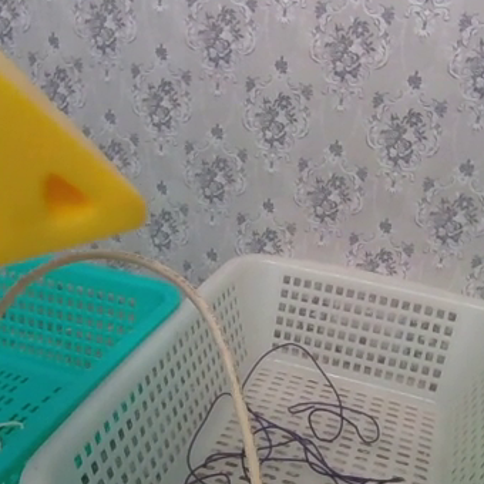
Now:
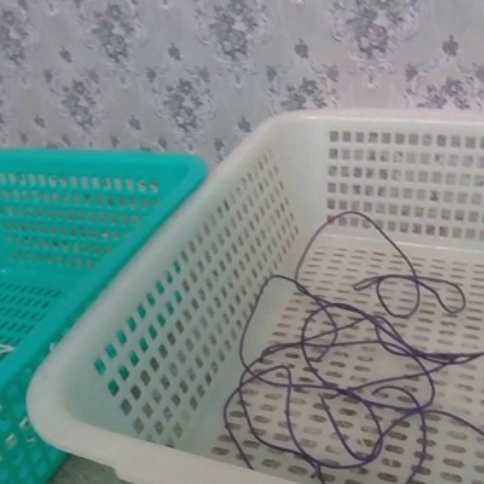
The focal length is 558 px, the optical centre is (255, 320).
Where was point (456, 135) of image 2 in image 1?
[384, 296]
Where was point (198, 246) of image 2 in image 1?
[166, 364]
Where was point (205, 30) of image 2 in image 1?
[191, 177]
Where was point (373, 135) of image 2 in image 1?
[318, 285]
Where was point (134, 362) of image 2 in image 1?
[104, 459]
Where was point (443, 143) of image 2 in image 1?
[373, 300]
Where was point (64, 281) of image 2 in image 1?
[32, 369]
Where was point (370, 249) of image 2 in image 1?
[306, 377]
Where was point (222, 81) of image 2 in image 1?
[199, 217]
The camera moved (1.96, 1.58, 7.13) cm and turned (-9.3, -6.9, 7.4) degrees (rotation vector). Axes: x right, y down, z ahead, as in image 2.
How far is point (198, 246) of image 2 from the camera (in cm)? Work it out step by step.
Match in image 1: (166, 364)
Lens distortion: small
Without the rotation = (166, 364) rotated by (9.3, 6.9, -7.4) degrees = (234, 280)
Shift in x = 234 − 198 = 36 px
Pixels from centre = 234 − 255 = -21 px
Depth = (focal length × move right − pixels from centre × move ahead) / shift = (558 × 1.96 − (-21) × 7.13) / 36 = (1093.68 − (-149.73)) / 36 = 1243.41 / 36 = 34.5 cm
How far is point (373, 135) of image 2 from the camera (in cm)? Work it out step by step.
Match in image 1: (318, 285)
Lens distortion: small
Without the rotation = (318, 285) rotated by (9.3, 6.9, -7.4) degrees = (378, 178)
Shift in y = 178 − 135 = 43 px
Pixels from centre = 178 − 320 = -142 px
Depth = (focal length × move down − pixels from centre × move ahead) / shift = (558 × 1.58 − (-142) × 7.13) / 43 = (881.64 − (-1012.46)) / 43 = 1894.1 / 43 = 44.0 cm
